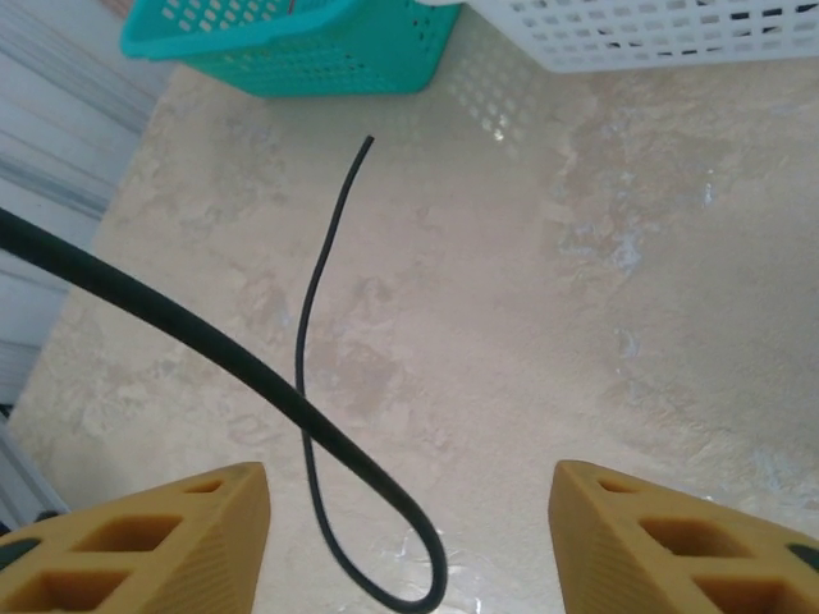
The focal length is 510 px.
Compute the lateral displacement of the white basket @ (570, 35) from the center of the fingertips.

Right by 0.074 m

Please estimate the fingertips' distance from the teal basket @ (223, 45).

Around 0.296 m

What vertical jog, in the gripper's frame, puts the fingertips in line with the white basket @ (570, 35)?

Up by 0.080 m

how far ahead along the gripper direction is the white basket @ (570, 35)

Around 0.200 m

